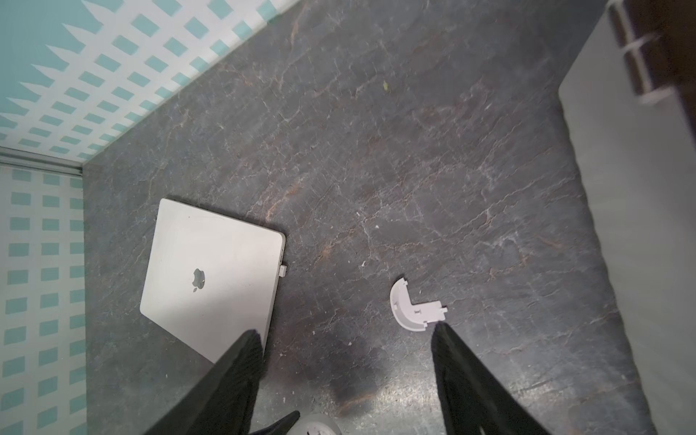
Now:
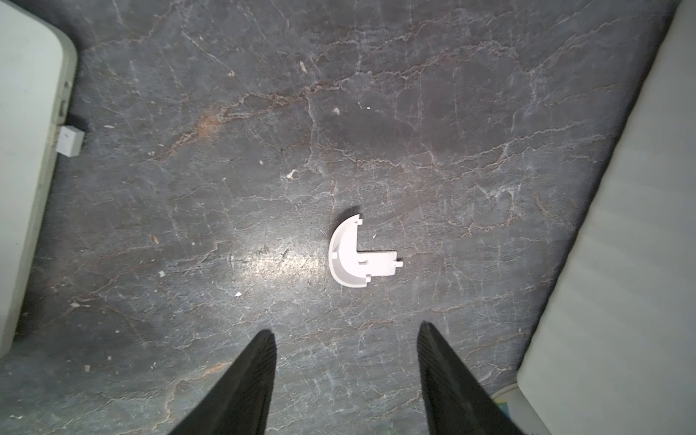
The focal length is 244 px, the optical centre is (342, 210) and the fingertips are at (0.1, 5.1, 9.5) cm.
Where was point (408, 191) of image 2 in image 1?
[431, 257]
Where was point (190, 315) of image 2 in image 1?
[328, 360]
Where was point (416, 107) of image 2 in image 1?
[417, 211]
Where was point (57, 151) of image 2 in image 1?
[279, 275]
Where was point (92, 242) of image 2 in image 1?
[287, 317]
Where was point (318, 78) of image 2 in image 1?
[365, 216]
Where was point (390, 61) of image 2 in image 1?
[395, 196]
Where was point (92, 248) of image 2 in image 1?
[287, 321]
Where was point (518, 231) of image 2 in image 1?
[540, 266]
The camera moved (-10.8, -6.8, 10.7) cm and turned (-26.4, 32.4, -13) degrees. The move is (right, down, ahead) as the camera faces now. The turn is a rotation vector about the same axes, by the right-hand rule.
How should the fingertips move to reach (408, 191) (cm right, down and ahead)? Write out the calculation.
In image 1: (431, 257)
Lens distortion: small
Corrected for the turn = (431, 257) rotated by (26.4, -32.4, 13) degrees = (288, 143)
Parallax in x = 288 - 408 = -120 px
Pixels from centre = 288 - 342 = -54 px
Depth = (focal length * move right - pixels from centre * move ahead) / parallax = (244 * (-10.8) - (-54) * 10.7) / (-120) = (-2635.2 - (-577.8)) / (-120) = -2057.4 / (-120) = 17.1 cm
Right of the camera = (x - centre x) * depth / focal length = (408 - 342) * 17.1 / 244 = 4.6 cm
Down from the camera = (y - centre y) * depth / focal length = (191 - 210) * 17.1 / 244 = -1.3 cm
From the fingertips = (right, down, depth) - fingertips = (4.6, -1.3, 17.1) - (0.1, 5.1, 9.5) = (4.5, -6.4, 7.6) cm
Would the fingertips close on that exact spot? no
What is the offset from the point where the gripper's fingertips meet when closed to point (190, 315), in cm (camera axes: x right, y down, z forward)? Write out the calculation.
In image 1: (328, 360)
Lens distortion: small, but non-square pixels can throw off triangulation
Estimated depth ~ 18.3 cm
Right of the camera ~ -11.4 cm
Down from the camera ~ 7.4 cm
From the fingertips = (right, down, depth) - fingertips = (-11.4, 7.4, 18.3) - (0.1, 5.1, 9.5) = (-11.5, 2.3, 8.8) cm
Would the fingertips close on that exact spot? no
